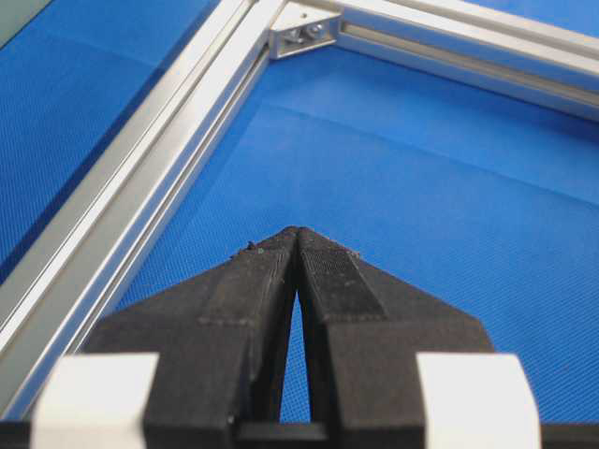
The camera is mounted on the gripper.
[request] Distance from camera: which is greater, the corner bracket at (303,30) or point (440,242)?
[reply] The corner bracket at (303,30)
[request] Find the depth of point (312,125). (in centimeters) A rough figure will do.
[reply] 30 centimetres
[request] Report the depth value at point (343,333). (in centimeters) A rough figure will do.
[reply] 7 centimetres
[request] From where the camera stands, is point (123,207) or point (94,94) closer?
[reply] Point (123,207)
